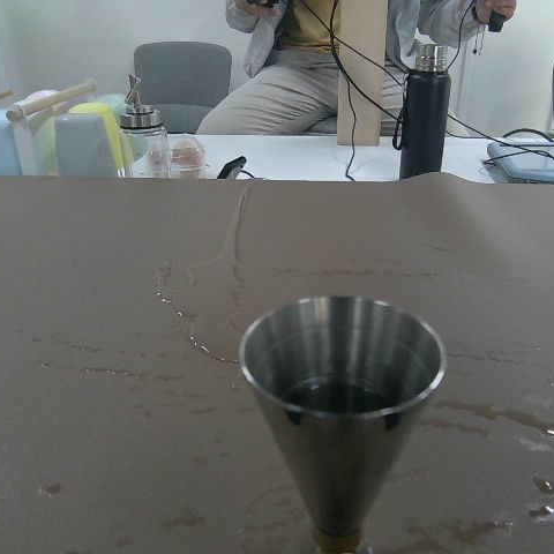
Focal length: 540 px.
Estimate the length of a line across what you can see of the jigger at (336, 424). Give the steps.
True size: about 3.9 cm
Edges: (279, 447), (439, 384)
Apparent size = sqrt((439 - 279)^2 + (447 - 384)^2) = 172 px
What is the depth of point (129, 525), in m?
0.217
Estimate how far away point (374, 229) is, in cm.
49.2
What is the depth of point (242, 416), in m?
0.274
